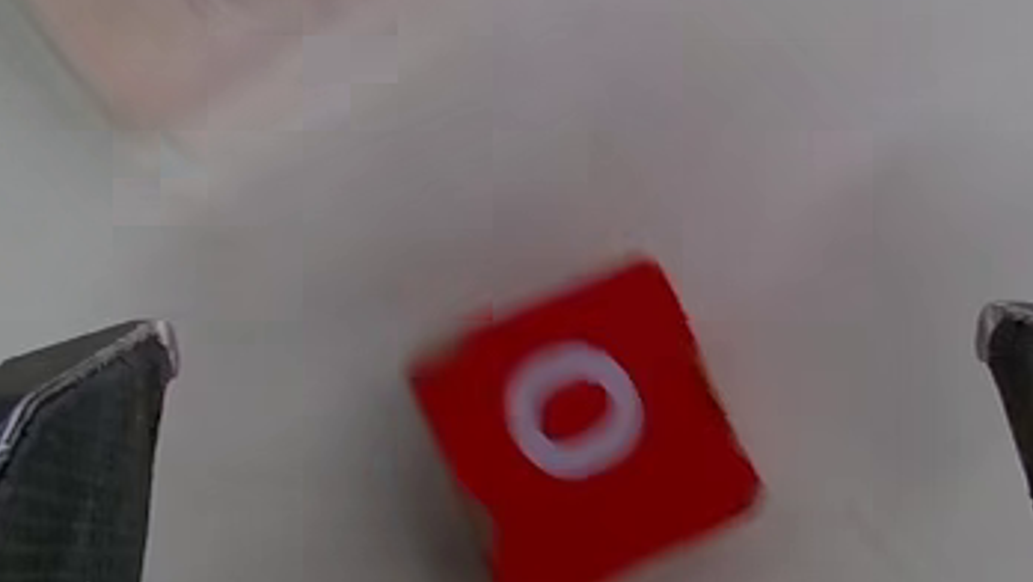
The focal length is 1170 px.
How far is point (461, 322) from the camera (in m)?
0.126
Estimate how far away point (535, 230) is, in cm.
12.8
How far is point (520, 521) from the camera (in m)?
0.115
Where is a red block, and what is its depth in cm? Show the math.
Pixel: (583, 429)
Edge pixels: (526, 307), (640, 561)
Size in pixels = √((640 - 526)² + (561 - 307)²) = 278 px
Physical size ≈ 2.8 cm
Distance = focal length × physical size / size in pixels = 1170 × 2.8 / 278 = 11.8 cm
